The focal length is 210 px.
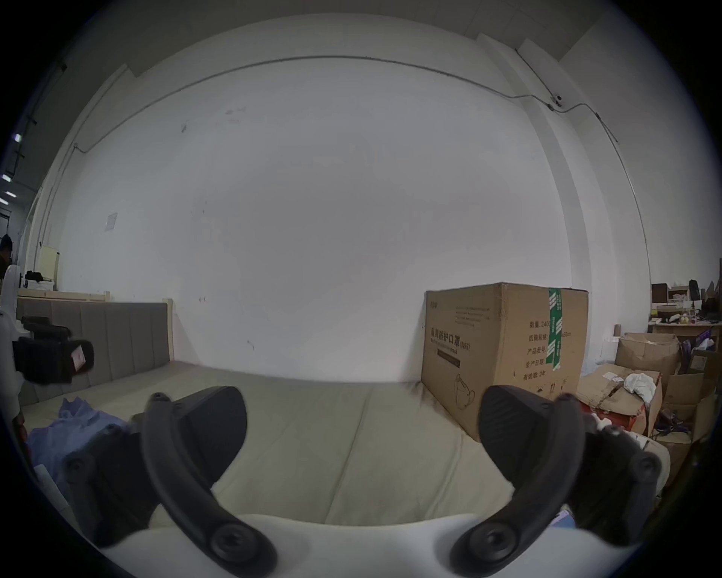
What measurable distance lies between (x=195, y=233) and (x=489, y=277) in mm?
1803

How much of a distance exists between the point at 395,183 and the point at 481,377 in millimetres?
1063

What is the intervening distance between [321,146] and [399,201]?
23.61 inches

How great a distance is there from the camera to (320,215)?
1091mm

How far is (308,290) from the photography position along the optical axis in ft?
3.505

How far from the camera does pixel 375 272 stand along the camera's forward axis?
1.097 meters

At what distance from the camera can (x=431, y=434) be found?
0.565 metres

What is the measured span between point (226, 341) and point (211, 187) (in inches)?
38.12

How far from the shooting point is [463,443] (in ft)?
1.605

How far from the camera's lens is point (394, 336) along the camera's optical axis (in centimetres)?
108.8

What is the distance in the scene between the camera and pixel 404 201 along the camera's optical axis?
112.0 centimetres

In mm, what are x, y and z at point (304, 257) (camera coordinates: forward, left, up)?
(1076, 292, 165)

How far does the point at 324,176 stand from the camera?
1102mm

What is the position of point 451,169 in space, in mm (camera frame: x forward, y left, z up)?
(1137, -569, 756)

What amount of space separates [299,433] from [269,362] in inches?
22.37

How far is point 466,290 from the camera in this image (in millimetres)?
705

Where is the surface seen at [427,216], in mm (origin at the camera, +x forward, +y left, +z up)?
(1122, -376, 410)

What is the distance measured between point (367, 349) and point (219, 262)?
3.137 ft
